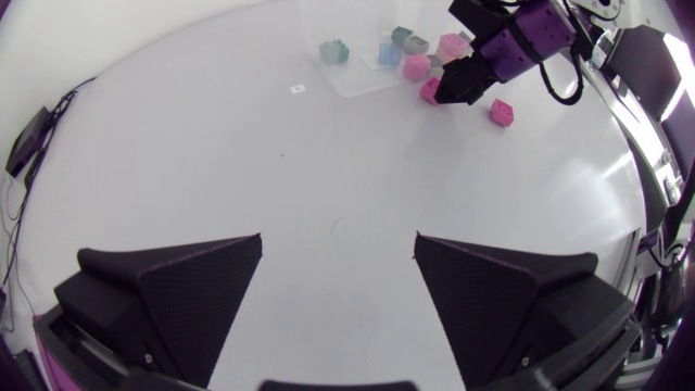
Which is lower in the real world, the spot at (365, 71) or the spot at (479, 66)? the spot at (365, 71)
